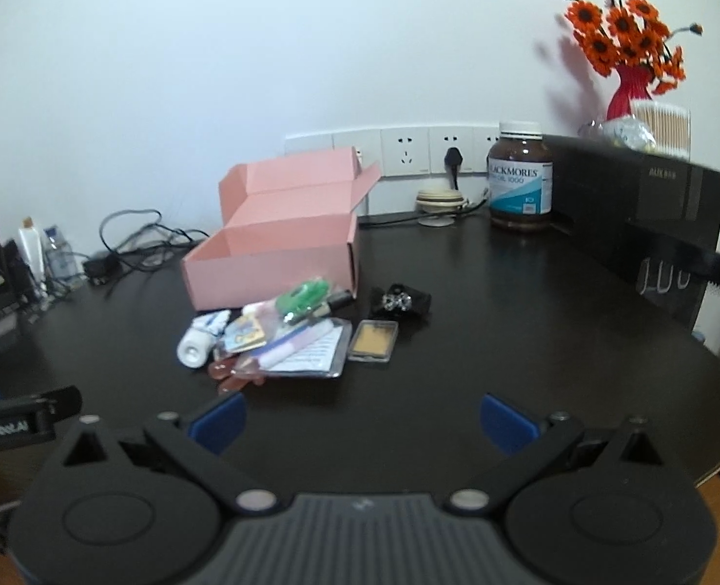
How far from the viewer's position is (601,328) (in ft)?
0.859

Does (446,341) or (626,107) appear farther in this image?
(626,107)

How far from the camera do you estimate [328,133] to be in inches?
23.55

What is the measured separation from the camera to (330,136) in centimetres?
60.0

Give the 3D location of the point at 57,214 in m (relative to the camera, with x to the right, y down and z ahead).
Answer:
(-0.699, -0.190, 0.604)

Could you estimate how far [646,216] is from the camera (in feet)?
1.114

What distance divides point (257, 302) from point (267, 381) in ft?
0.402

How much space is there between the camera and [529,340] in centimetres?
26.2

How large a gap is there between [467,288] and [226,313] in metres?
0.241

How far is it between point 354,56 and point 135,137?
44.7 cm

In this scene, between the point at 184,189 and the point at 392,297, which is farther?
the point at 184,189

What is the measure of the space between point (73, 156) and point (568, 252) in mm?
941

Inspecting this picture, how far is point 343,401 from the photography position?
0.224 metres

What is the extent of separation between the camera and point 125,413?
218 millimetres

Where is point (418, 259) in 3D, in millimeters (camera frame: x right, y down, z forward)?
(71, -40, 437)

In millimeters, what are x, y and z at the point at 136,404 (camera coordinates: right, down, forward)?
(-170, 83, 226)

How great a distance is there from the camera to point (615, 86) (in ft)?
1.828

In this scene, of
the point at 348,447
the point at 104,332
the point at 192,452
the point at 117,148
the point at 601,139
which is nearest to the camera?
the point at 192,452

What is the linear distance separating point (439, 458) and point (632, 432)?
123mm

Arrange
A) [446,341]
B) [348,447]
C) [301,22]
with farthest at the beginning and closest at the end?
1. [301,22]
2. [446,341]
3. [348,447]

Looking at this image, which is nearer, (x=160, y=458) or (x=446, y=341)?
(x=160, y=458)

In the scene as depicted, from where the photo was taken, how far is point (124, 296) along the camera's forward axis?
0.426 m

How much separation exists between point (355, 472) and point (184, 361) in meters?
0.168
